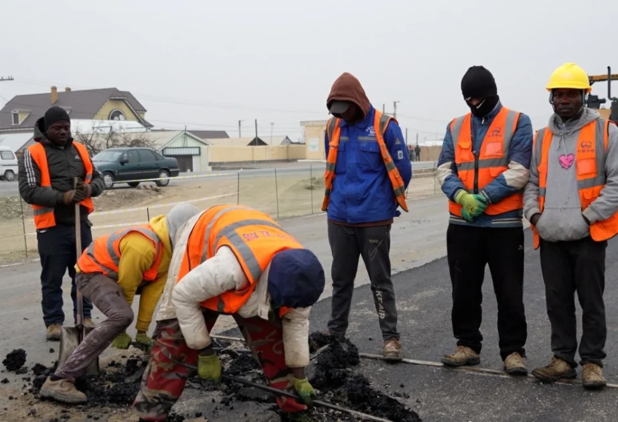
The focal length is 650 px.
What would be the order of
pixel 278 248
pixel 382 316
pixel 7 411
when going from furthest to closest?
pixel 382 316 > pixel 7 411 > pixel 278 248

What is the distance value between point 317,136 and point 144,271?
6037 cm

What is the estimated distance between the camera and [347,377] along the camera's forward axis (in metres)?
4.50

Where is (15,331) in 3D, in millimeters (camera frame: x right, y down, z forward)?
(-2688, 1099, 5953)

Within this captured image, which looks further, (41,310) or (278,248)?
(41,310)

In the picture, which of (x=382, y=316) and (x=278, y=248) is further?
(x=382, y=316)

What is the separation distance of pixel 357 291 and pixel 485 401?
3429 mm

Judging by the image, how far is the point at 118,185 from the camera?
23.7 metres

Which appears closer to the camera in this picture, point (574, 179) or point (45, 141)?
point (574, 179)

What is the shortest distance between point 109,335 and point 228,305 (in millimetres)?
1198

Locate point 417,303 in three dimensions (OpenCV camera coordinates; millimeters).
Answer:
(1144, 978, 6863)

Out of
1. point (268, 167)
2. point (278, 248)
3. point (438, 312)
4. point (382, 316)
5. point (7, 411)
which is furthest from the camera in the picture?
point (268, 167)

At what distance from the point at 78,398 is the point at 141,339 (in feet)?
2.16

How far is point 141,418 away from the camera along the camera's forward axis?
11.8 feet

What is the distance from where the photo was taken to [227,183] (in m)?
25.0

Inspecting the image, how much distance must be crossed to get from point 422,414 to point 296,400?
81 centimetres

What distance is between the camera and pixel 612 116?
13.2m

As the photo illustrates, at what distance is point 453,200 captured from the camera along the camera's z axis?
465 centimetres

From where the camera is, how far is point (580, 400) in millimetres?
4047

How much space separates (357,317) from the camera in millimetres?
6312

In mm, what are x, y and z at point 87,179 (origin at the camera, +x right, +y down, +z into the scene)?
(-2009, -282, 5902)

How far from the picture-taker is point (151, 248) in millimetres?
4102

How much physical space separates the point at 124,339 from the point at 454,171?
2647 millimetres
